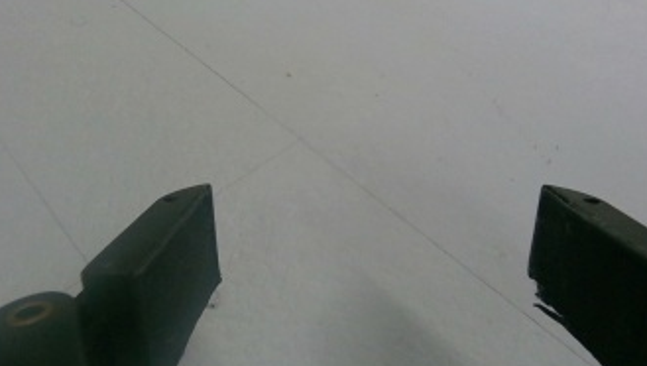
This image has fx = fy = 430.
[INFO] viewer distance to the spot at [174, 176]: 171 millimetres
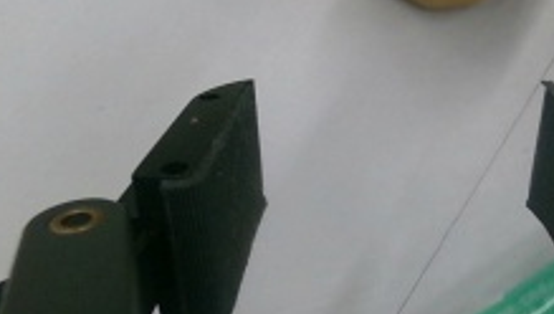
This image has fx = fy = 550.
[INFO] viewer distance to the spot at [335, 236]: 182 millimetres
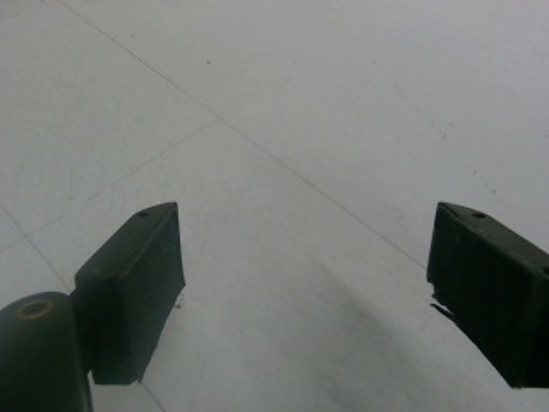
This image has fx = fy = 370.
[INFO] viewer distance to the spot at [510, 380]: 73 millimetres
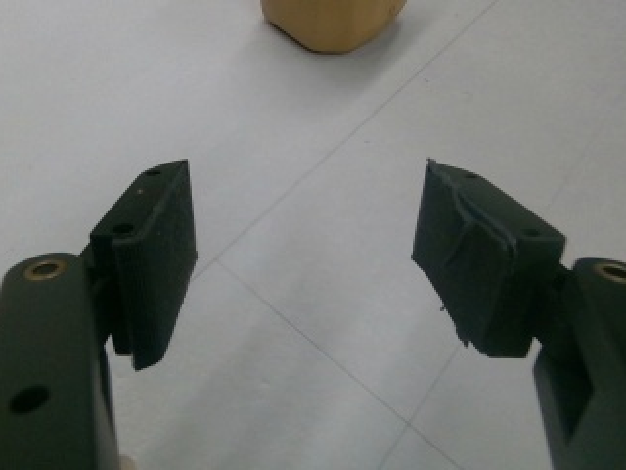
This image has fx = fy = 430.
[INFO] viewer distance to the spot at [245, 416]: 141 millimetres
